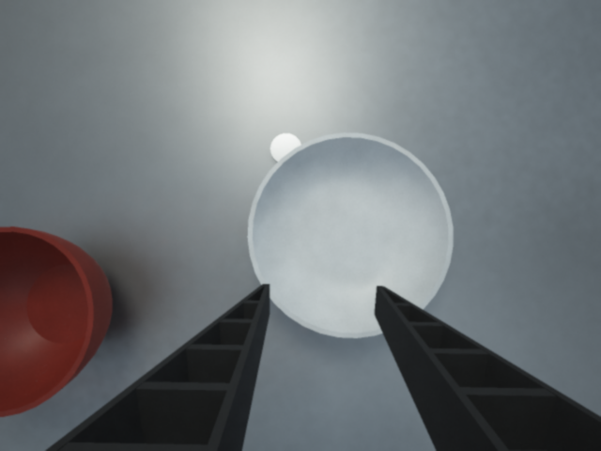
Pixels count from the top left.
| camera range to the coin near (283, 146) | 18.9 cm. |
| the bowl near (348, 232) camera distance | 18.2 cm. |
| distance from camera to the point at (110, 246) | 18.7 cm. |
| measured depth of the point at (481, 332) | 18.0 cm. |
